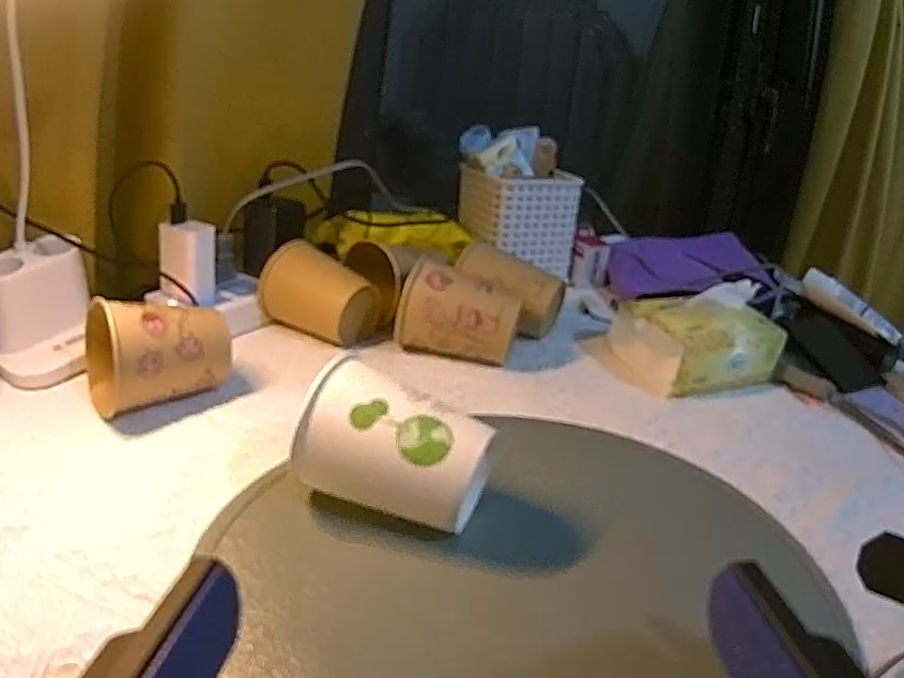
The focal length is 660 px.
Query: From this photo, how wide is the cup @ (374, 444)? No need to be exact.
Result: ~6 cm
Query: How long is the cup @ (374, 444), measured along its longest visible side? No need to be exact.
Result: ~9 cm
